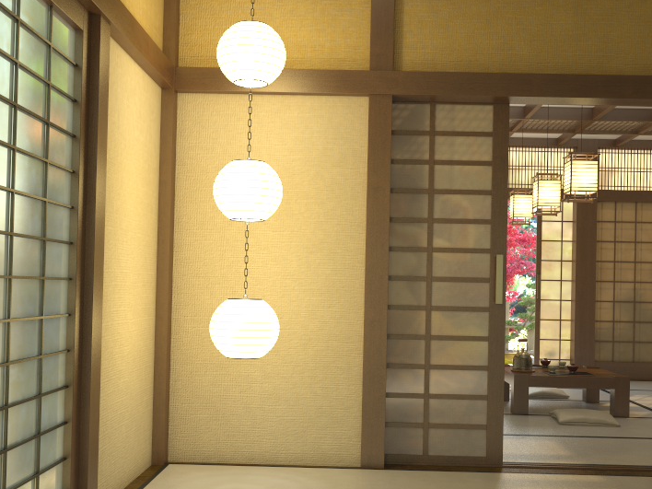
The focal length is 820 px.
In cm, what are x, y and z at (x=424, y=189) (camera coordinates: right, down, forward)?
(61, -34, 505)

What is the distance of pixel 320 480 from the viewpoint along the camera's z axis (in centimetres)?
445

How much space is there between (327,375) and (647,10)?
9.59 feet

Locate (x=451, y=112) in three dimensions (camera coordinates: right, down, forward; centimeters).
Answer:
(78, -81, 507)

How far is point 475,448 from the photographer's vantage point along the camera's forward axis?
4.95 meters

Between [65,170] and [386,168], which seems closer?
[65,170]

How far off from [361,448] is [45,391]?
2164 millimetres

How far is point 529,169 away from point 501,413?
5849mm

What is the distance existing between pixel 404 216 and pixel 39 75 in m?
2.55

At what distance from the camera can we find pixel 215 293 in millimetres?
4935

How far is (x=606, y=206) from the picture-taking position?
1019 cm

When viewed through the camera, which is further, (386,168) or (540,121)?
(540,121)

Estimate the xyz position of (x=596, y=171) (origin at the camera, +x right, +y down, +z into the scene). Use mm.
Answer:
(2114, -568, 6368)

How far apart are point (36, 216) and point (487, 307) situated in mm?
2866

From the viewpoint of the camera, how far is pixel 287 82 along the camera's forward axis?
4917 mm

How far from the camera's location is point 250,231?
4948 millimetres

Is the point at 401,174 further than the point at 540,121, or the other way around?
the point at 540,121

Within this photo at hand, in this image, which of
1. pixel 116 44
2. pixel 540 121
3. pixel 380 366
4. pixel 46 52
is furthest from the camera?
pixel 540 121

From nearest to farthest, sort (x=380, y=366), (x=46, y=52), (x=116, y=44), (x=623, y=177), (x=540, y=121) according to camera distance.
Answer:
1. (x=46, y=52)
2. (x=116, y=44)
3. (x=380, y=366)
4. (x=540, y=121)
5. (x=623, y=177)

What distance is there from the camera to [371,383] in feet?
15.8

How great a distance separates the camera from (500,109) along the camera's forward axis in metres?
5.05

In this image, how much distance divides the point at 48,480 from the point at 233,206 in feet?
5.19

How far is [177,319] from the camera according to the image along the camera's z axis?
16.2 ft
